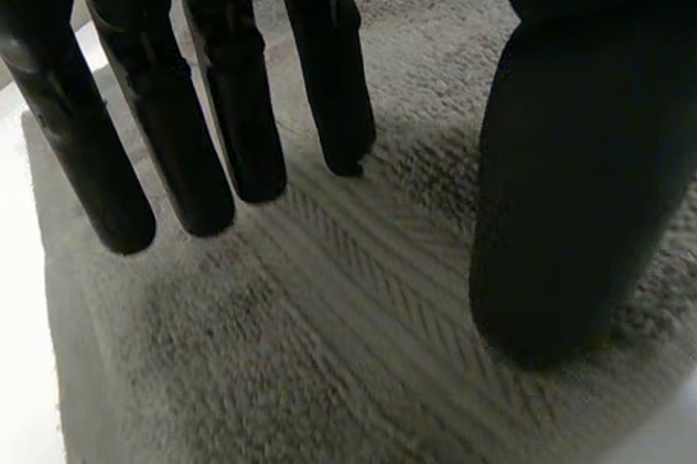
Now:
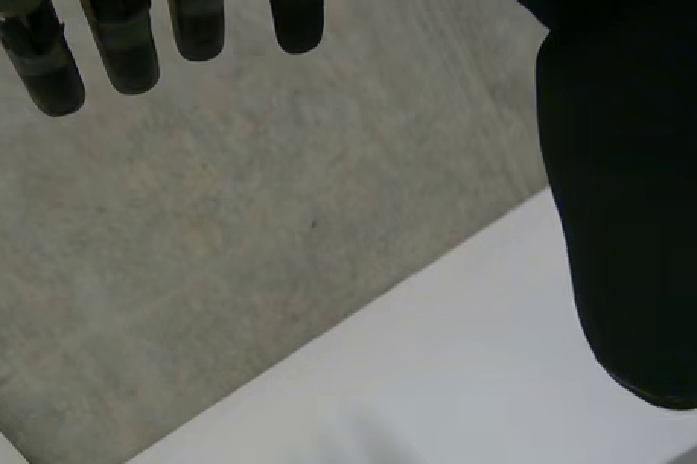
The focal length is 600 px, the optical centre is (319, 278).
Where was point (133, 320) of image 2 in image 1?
out of view
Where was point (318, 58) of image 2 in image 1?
out of view
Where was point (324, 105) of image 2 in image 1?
out of view
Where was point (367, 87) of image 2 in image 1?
out of view
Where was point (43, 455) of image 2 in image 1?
out of view
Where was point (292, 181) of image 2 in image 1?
out of view
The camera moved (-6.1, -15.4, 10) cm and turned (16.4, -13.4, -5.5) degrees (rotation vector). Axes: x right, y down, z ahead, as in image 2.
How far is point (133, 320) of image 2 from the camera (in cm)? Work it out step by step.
Same point in image 1: out of view, so can't triangulate
Estimated depth ≈ 57.6 cm
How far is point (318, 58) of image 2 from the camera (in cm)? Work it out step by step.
Same point in image 1: out of view, so can't triangulate
Estimated depth ≈ 55.5 cm
